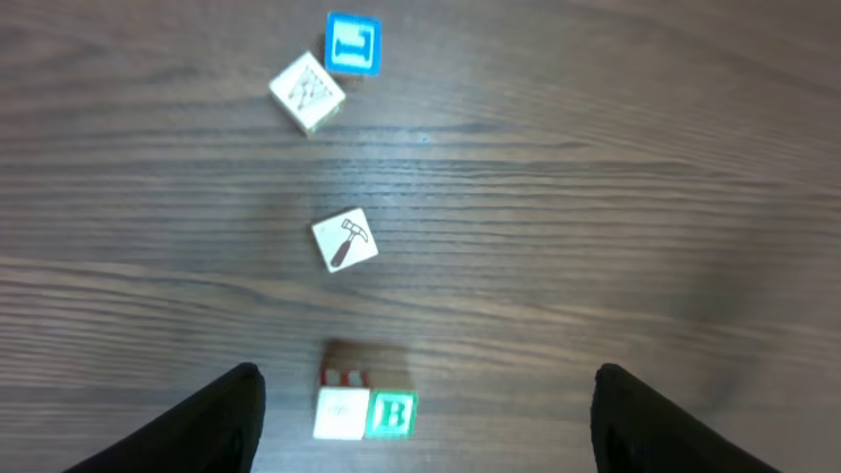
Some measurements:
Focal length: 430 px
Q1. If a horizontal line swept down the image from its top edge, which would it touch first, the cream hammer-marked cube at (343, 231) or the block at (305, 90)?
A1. the block

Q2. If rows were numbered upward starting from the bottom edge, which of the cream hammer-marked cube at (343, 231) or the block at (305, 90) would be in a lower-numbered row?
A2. the cream hammer-marked cube

